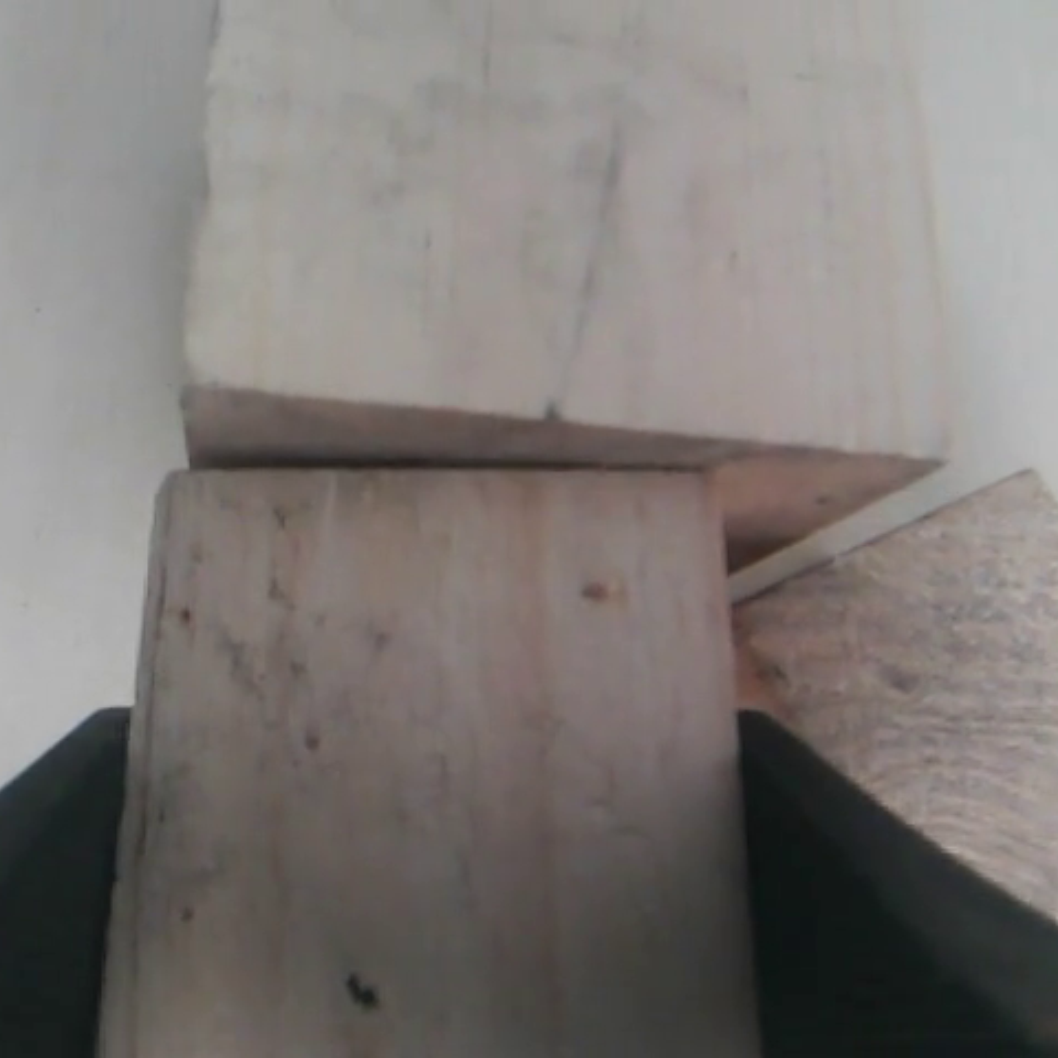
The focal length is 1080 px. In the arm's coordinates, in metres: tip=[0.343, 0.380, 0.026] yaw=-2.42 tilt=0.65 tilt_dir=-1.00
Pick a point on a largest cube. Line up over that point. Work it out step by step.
Largest cube: at (576, 223)
Where the gripper would land: (440, 791)
Gap right in the picture ≈ 0.010 m
Gap up in the picture ≈ 0.055 m
Picture right, in the arm's axes = (cos(yaw), sin(yaw)) = (cos(-2.42), sin(-2.42)) = (-0.751, -0.661)
Picture up, in the arm's axes = (-sin(yaw), cos(yaw)) = (0.661, -0.751)
Move = gap right · picture right + gap up · picture up = 0.010 · (-0.751, -0.661) + 0.055 · (0.661, -0.751) = (0.029, -0.048) m
New position = tip + move = (0.343, 0.380) + (0.029, -0.048) = (0.372, 0.332) m
Distance to move = √(0.029² + (-0.048)²) = 0.056 m
Lined up before moving (within 0.02 m)? 0.056 ≥ 0.02, so no
